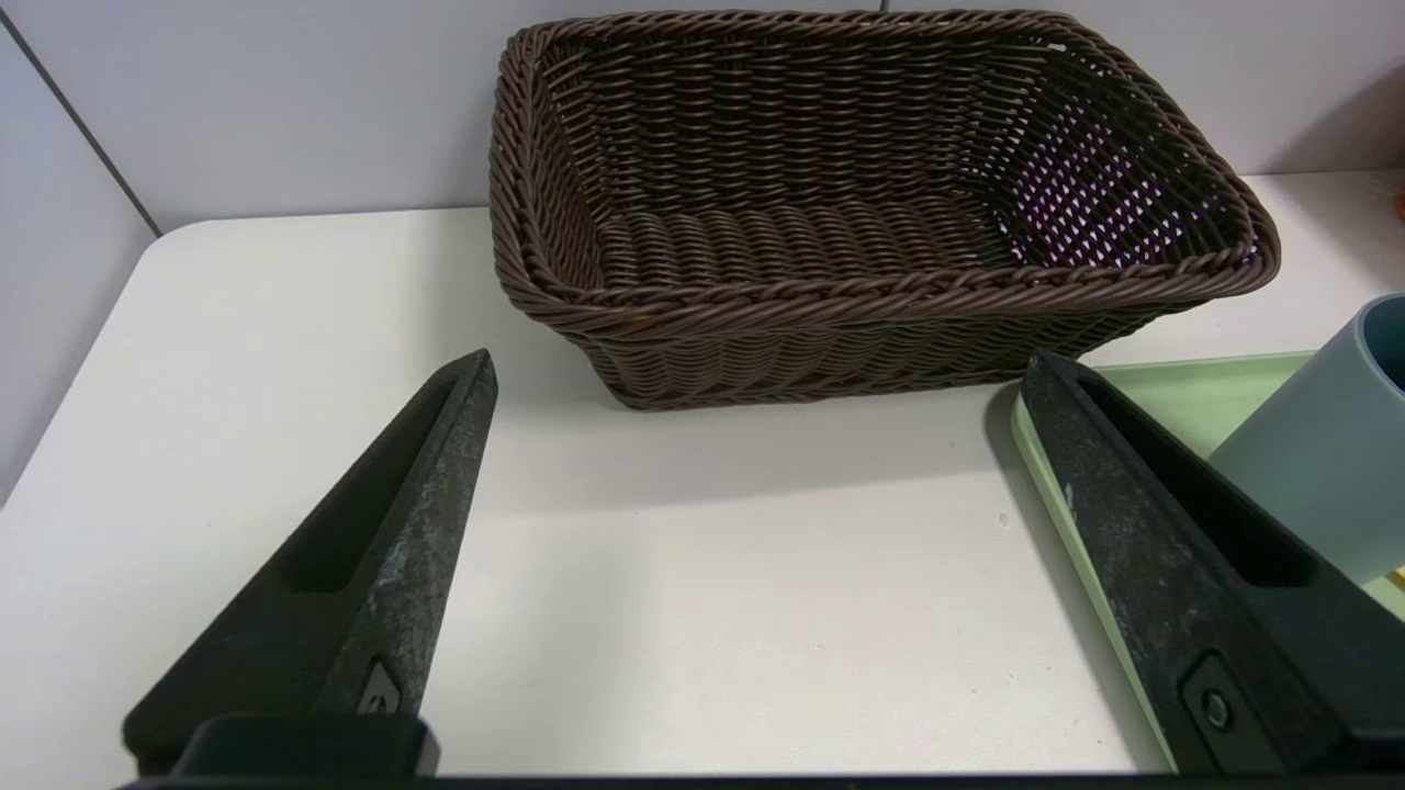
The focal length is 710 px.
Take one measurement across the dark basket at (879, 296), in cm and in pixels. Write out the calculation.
Real size ≈ 29.2 cm
Edges: (491, 221), (1234, 173)
Size in pixels = √((1234 - 491)² + (221 - 173)²) = 745 px
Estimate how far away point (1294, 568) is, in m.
0.075
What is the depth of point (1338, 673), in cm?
6.3
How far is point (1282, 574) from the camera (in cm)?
7.5
